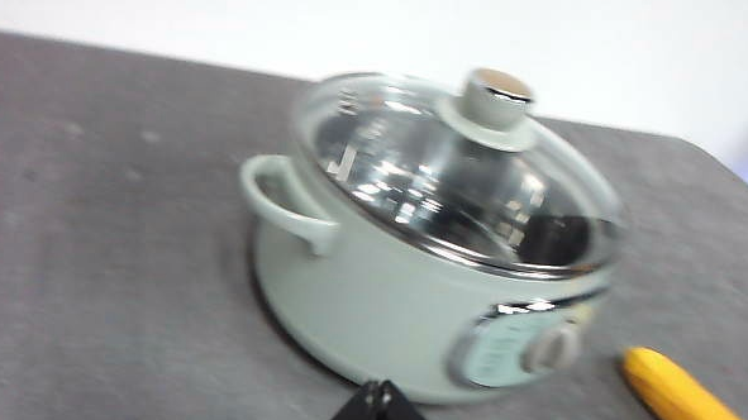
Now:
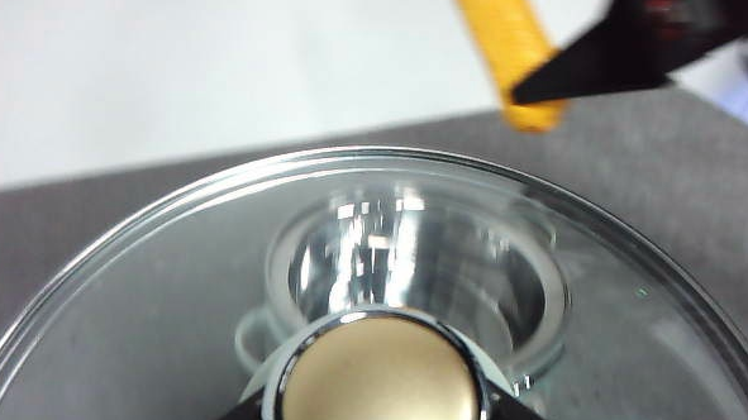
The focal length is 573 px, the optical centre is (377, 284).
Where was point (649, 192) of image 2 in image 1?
[667, 221]
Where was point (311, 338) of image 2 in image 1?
moved
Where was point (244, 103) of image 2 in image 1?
[281, 19]
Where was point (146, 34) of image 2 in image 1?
out of view
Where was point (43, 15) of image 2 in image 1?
out of view
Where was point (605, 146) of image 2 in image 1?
[627, 173]
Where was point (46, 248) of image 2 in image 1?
[25, 89]
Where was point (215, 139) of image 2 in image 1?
[239, 49]
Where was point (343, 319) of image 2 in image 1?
moved
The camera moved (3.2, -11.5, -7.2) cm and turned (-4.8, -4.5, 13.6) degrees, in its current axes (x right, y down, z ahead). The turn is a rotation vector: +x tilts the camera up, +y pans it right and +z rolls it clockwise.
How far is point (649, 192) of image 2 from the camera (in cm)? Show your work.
Match in image 1: (667, 221)
Lens distortion: small
With the camera's turn undone = (667, 221) rotated by (4.8, 4.5, -13.6) degrees = (701, 92)
Shift in y = 92 - 192 = -100 px
Pixels from centre = 92 - 284 = -192 px
Depth = (focal length × move down - pixels from centre × move ahead) / shift = (573 × (-11.5) - (-192) × (-7.2)) / (-100) = (-6589.5 - 1382.4) / (-100) = -7971.9 / (-100) = 79.7 cm
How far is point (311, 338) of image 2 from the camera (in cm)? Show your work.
Match in image 1: it moved, so can't triangulate
Depth ≈ 11.0 cm
